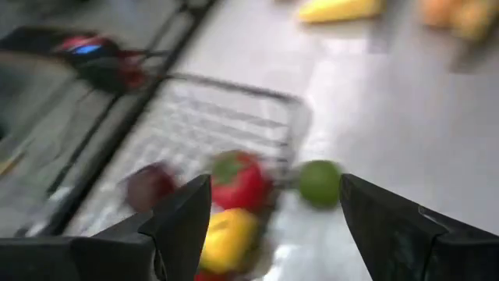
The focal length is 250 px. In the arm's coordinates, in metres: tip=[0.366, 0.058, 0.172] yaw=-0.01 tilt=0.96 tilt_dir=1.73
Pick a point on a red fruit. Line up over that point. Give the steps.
Red fruit: pixel (237, 179)
Where the gripper would land: (303, 256)
Gap right in the image ~ -0.052 m
Gap up in the image ~ 0.059 m
Image right, in the arm's axes = (cos(yaw), sin(yaw)) = (cos(-0.01), sin(-0.01)) = (1.000, -0.010)
Image up, in the arm's axes = (-sin(yaw), cos(yaw)) = (0.010, 1.000)
Move = gap right * image right + gap up * image up = -0.052 * (1.000, -0.010) + 0.059 * (0.010, 1.000) = (-0.051, 0.060) m
Target = tip + move = (0.366, 0.058) + (-0.051, 0.060) = (0.315, 0.118) m
Distance to move = sqrt((-0.051)**2 + 0.060**2) = 0.079 m
Lined up already (within 0.02 m)? 0.079 >= 0.02, so no
